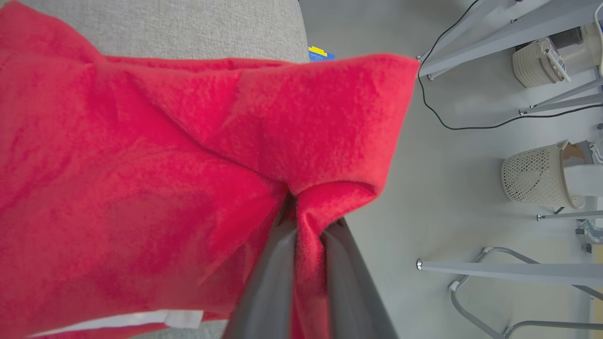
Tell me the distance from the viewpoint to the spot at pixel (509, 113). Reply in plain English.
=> In this image, the depth of the spot at pixel (509, 113) is roughly 134.2 centimeters.
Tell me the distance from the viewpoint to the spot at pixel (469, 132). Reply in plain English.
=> In this image, the depth of the spot at pixel (469, 132) is roughly 118.1 centimeters.
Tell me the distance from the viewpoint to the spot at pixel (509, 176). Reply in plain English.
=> In this image, the depth of the spot at pixel (509, 176) is roughly 115.2 centimeters.
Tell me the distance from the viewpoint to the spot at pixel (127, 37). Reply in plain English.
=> In this image, the depth of the spot at pixel (127, 37) is roughly 15.5 centimeters.
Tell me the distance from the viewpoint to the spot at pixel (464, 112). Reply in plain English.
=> In this image, the depth of the spot at pixel (464, 112) is roughly 118.4 centimeters.
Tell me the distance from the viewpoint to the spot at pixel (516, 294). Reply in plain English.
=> In this image, the depth of the spot at pixel (516, 294) is roughly 102.9 centimeters.
